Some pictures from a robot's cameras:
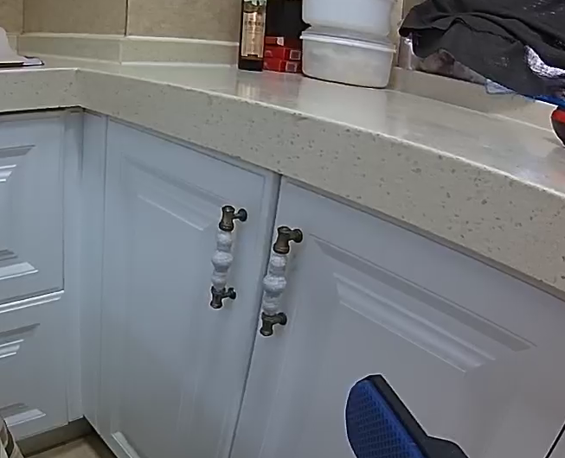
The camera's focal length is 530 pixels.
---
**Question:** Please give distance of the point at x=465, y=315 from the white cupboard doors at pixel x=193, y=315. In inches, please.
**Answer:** 14.5 inches

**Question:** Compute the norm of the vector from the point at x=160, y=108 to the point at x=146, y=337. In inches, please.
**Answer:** 13.7 inches

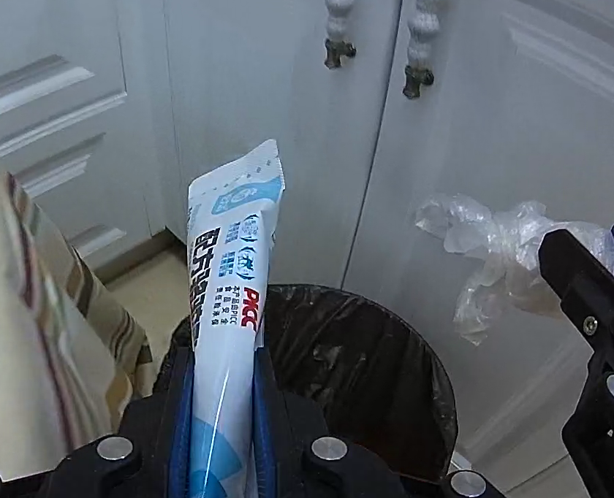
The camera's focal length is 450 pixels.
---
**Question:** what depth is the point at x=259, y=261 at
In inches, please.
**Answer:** 5.1 inches

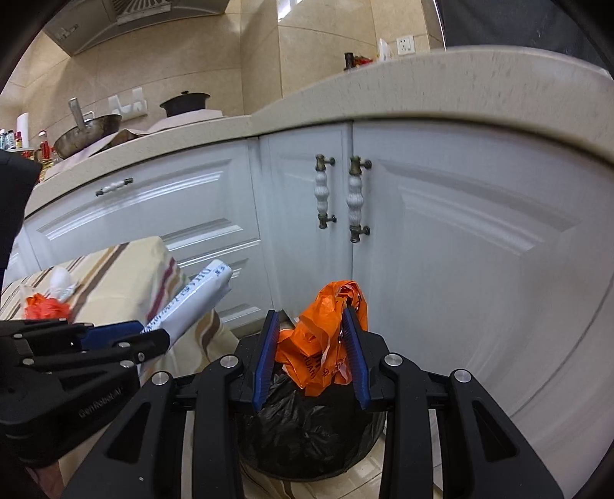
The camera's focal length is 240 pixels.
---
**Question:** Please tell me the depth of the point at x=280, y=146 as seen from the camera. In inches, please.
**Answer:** 19.6 inches

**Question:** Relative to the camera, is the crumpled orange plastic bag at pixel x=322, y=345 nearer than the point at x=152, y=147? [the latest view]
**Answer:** Yes

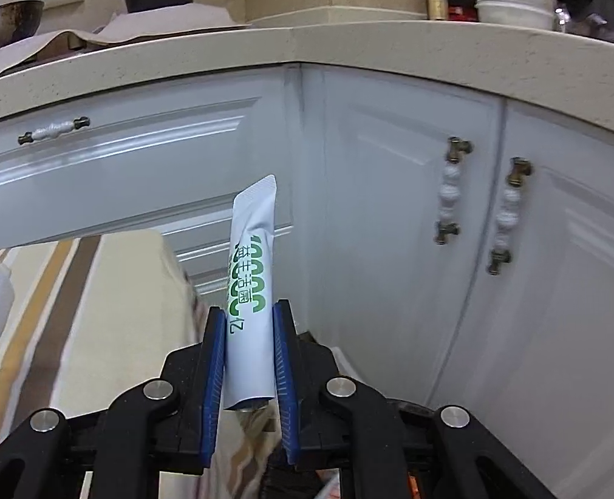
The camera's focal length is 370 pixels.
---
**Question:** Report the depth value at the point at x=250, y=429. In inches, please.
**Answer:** 15.5 inches

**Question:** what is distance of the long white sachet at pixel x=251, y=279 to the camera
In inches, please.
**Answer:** 5.0 inches

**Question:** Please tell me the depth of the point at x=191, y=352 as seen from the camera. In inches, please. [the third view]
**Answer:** 12.4 inches

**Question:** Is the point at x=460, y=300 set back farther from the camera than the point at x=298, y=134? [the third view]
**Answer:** No

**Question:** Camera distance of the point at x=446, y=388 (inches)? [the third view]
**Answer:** 2.5 inches

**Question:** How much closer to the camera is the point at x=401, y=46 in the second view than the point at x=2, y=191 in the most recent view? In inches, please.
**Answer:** 4.3 inches

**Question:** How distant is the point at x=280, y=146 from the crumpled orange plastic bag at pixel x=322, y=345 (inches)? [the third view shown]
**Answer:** 19.5 inches

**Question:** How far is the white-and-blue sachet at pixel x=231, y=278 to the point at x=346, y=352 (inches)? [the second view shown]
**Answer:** 14.7 inches

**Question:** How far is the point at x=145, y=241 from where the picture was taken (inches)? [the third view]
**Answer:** 14.8 inches

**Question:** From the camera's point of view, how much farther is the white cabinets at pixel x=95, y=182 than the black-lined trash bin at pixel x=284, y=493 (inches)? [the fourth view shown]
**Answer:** 5.5 inches

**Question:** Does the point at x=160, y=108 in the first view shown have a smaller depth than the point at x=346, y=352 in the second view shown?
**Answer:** No

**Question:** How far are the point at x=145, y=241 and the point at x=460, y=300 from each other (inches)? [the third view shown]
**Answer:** 20.2 inches

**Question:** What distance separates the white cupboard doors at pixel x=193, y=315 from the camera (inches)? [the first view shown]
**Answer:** 26.3 inches

